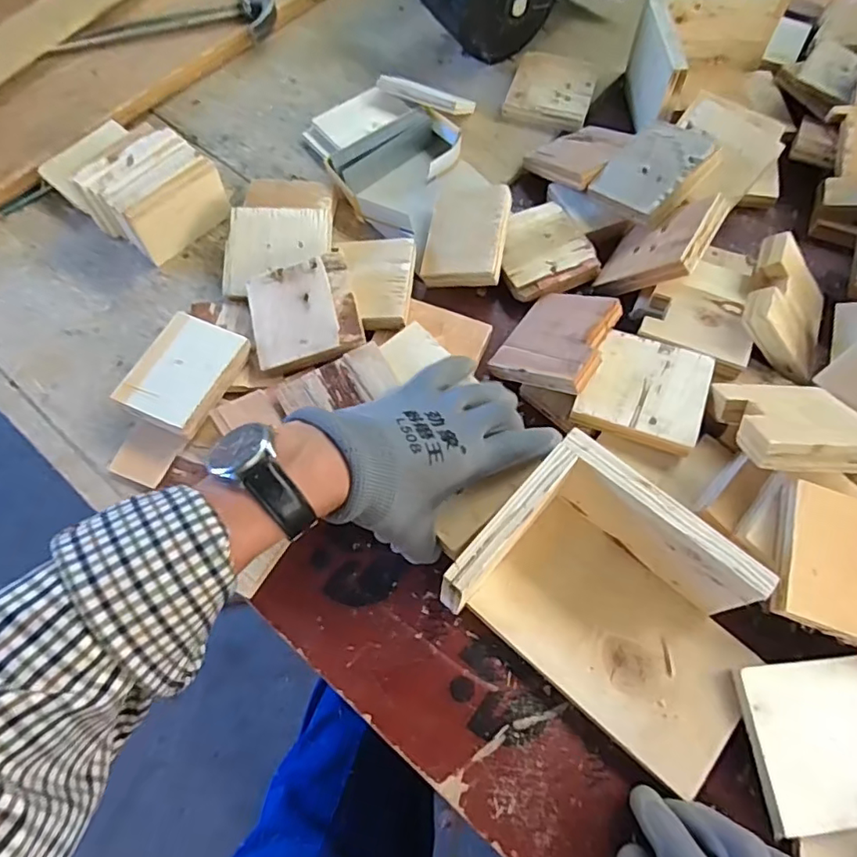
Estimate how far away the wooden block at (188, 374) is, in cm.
44.6
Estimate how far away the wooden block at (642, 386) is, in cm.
43.7
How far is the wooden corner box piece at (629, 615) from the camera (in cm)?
35.0
